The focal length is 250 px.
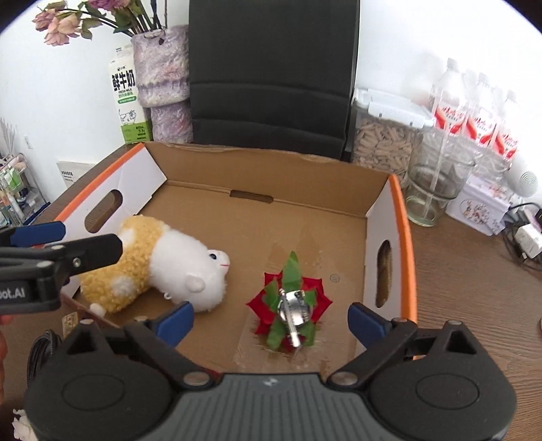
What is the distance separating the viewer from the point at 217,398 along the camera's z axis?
48 millimetres

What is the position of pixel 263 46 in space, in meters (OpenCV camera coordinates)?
(-0.012, -0.269, 0.263)

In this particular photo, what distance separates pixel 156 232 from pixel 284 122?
0.245 meters

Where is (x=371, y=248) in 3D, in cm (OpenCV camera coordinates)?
(10.3, 0.4, 24.7)

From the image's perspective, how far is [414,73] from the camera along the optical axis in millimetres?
292

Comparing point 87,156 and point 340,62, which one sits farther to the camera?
point 87,156

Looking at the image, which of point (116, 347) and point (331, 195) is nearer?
point (116, 347)

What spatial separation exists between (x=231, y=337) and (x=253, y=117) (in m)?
0.309

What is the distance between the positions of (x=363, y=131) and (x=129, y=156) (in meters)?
0.317

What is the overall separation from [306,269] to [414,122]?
0.780 ft

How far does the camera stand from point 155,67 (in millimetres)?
308

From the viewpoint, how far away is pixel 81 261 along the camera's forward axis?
10.8cm

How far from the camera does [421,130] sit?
26.5 cm

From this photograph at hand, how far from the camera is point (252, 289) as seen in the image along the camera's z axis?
0.758ft

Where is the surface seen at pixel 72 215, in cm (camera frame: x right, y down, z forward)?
(-21.7, -3.1, 20.9)

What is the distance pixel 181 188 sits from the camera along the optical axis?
33.6cm

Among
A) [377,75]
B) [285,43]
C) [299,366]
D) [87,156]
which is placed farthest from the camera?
[87,156]

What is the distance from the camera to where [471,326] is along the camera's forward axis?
0.635ft

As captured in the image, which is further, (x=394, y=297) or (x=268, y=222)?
(x=268, y=222)

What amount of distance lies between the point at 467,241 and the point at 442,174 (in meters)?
0.107

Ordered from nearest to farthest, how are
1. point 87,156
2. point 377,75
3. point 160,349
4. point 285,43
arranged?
point 160,349 < point 285,43 < point 377,75 < point 87,156

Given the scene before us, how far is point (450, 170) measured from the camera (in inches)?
9.51

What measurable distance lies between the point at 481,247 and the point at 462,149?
14.4cm
